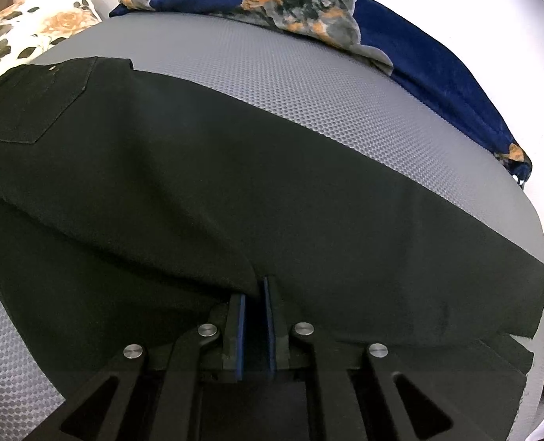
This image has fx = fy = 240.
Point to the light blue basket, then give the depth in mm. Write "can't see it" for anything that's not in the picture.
can't see it
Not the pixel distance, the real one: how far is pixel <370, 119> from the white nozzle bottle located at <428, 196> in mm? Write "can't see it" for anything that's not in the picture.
can't see it
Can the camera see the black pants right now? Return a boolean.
true
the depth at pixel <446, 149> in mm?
approximately 247 mm
